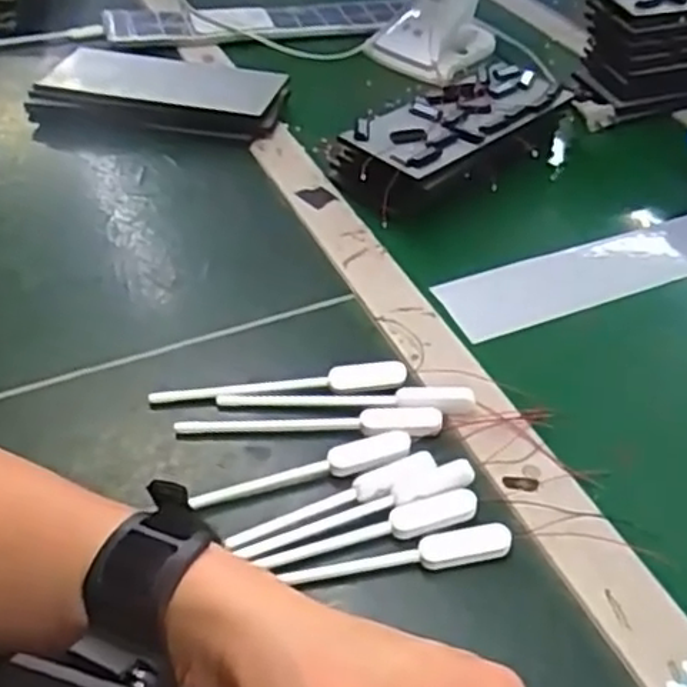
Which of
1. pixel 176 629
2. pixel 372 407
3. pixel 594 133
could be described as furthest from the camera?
pixel 594 133

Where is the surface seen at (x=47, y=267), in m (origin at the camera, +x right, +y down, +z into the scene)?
(-0.197, -0.053, 0.567)

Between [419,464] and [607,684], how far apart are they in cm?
13.4

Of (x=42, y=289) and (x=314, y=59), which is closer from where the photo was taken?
(x=42, y=289)

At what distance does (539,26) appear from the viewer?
0.866 metres

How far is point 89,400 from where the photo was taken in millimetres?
490

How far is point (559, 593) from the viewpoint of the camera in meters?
0.385

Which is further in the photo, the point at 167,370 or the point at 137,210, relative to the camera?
the point at 137,210

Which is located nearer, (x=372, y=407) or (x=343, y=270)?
(x=372, y=407)

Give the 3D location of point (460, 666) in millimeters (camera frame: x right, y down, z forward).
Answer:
(37, 98, 253)

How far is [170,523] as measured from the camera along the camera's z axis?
0.293m

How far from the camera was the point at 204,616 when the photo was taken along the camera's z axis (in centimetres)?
26.7

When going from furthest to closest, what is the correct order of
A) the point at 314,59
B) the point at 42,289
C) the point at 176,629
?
the point at 314,59, the point at 42,289, the point at 176,629

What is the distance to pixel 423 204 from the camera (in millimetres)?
627

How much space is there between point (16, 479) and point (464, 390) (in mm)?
236

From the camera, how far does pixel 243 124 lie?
0.671 meters

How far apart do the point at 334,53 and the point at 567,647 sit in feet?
2.119

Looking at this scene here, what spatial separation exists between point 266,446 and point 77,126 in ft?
1.246

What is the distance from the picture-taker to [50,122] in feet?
2.268

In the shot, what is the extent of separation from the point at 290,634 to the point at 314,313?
300mm

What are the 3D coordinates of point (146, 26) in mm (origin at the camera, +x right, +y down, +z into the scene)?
(-198, -325, 832)

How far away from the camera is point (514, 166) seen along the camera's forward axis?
62.5cm

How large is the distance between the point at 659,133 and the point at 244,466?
0.502 meters
